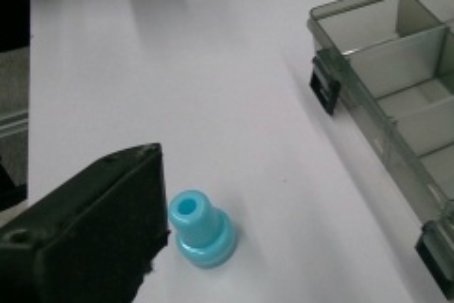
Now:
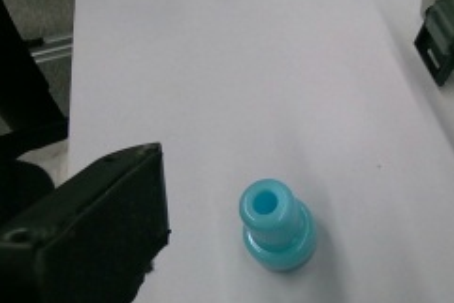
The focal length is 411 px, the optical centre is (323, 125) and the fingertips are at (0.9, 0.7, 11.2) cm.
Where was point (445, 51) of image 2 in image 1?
[327, 88]
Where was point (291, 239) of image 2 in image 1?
[211, 237]
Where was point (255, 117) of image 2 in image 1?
[186, 152]
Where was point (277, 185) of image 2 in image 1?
[197, 193]
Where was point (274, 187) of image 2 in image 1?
[195, 195]
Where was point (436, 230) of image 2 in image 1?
[329, 223]
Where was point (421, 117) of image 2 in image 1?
[317, 140]
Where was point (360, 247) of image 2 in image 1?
[271, 242]
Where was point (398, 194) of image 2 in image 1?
[300, 200]
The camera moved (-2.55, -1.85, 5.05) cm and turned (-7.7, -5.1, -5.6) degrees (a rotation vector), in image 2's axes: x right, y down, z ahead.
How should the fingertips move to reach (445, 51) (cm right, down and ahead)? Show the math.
In image 1: (327, 88)
Lens distortion: small
Corrected for the turn = (327, 88) rotated by (7.7, 5.1, 5.6) degrees = (371, 33)
Parallax in x = 371 - 445 = -74 px
Pixels from centre = 371 - 323 = 48 px
Depth = (focal length · move right - pixels from centre · move ahead) / parallax = (411 · (-2.55) - 48 · 5.05) / (-74) = (-1048.05 - 242.4) / (-74) = -1290.45 / (-74) = 17.4 cm
Right of the camera = (x - centre x) · depth / focal length = (445 - 323) · 17.4 / 411 = 5.2 cm
Down from the camera = (y - centre y) · depth / focal length = (51 - 125) · 17.4 / 411 = -3.1 cm
Offset = (right, down, depth) - fingertips = (5.2, -3.1, 17.4) - (0.9, 0.7, 11.2) = (4.3, -3.8, 6.2) cm
Would closing now pinch that exact spot? no
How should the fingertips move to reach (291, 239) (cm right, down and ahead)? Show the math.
In image 1: (211, 237)
Lens distortion: small
Corrected for the turn = (211, 237) rotated by (7.7, 5.1, 5.6) degrees = (245, 169)
Parallax in y = 169 - 239 = -70 px
Pixels from centre = 169 - 125 = 44 px
Depth = (focal length · move down - pixels from centre · move ahead) / parallax = (411 · (-1.85) - 44 · 5.05) / (-70) = (-760.35 - 222.2) / (-70) = -982.55 / (-70) = 14.0 cm
Right of the camera = (x - centre x) · depth / focal length = (291 - 323) · 14.0 / 411 = -1.1 cm
Down from the camera = (y - centre y) · depth / focal length = (239 - 125) · 14.0 / 411 = 3.9 cm
Offset = (right, down, depth) - fingertips = (-1.1, 3.9, 14.0) - (0.9, 0.7, 11.2) = (-2.0, 3.2, 2.8) cm
Would closing now pinch that exact spot? no
